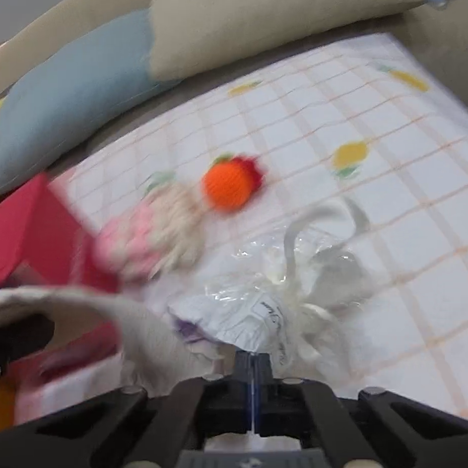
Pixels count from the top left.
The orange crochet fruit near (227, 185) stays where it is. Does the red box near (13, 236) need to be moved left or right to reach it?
Right
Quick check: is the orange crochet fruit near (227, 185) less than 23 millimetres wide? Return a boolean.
False
